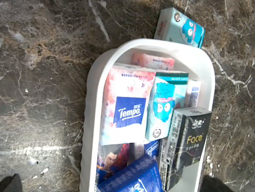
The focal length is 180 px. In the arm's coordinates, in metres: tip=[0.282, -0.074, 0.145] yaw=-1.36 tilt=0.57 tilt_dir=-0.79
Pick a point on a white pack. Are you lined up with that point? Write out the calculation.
White pack: pixel (128, 109)
Where the gripper would land: (62, 113)
Gap right in the picture ≈ 0.049 m
Gap up in the picture ≈ 0.014 m
Picture right, in the arm's axes = (cos(yaw), sin(yaw)) = (cos(-1.36), sin(-1.36)) = (0.209, -0.978)
Picture up, in the arm's axes = (-sin(yaw), cos(yaw)) = (0.978, 0.209)
Move = gap right × picture right + gap up × picture up = 0.049 × (0.209, -0.978) + 0.014 × (0.978, 0.209) = (0.024, -0.045) m
Goal = tip + move = (0.282, -0.074) + (0.024, -0.045) = (0.306, -0.119) m
Distance to move = √(0.024² + (-0.045)²) = 0.051 m
Lined up (within 0.02 m)? 0.051 ≥ 0.02, so no
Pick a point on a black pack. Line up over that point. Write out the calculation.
Black pack: pixel (193, 136)
Where the gripper would land: (62, 113)
Gap right in the picture ≈ 0.126 m
Gap up in the picture ≈ -0.023 m
Picture right, in the arm's axes = (cos(yaw), sin(yaw)) = (cos(-1.36), sin(-1.36)) = (0.209, -0.978)
Picture up, in the arm's axes = (-sin(yaw), cos(yaw)) = (0.978, 0.209)
Move = gap right × picture right + gap up × picture up = 0.126 × (0.209, -0.978) + (-0.023) × (0.978, 0.209) = (0.004, -0.128) m
Goal = tip + move = (0.282, -0.074) + (0.004, -0.128) = (0.286, -0.202) m
Distance to move = √(0.004² + (-0.128)²) = 0.128 m
Lined up before moving (within 0.02 m)? 0.128 ≥ 0.02, so no
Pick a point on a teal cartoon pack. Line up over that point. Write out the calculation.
Teal cartoon pack: pixel (163, 107)
Where the gripper would land: (62, 113)
Gap right in the picture ≈ 0.095 m
Gap up in the picture ≈ 0.010 m
Picture right, in the arm's axes = (cos(yaw), sin(yaw)) = (cos(-1.36), sin(-1.36)) = (0.209, -0.978)
Picture up, in the arm's axes = (-sin(yaw), cos(yaw)) = (0.978, 0.209)
Move = gap right × picture right + gap up × picture up = 0.095 × (0.209, -0.978) + 0.010 × (0.978, 0.209) = (0.030, -0.091) m
Goal = tip + move = (0.282, -0.074) + (0.030, -0.091) = (0.312, -0.165) m
Distance to move = √(0.030² + (-0.091)²) = 0.096 m
Lined up before moving (within 0.02 m)? 0.096 ≥ 0.02, so no
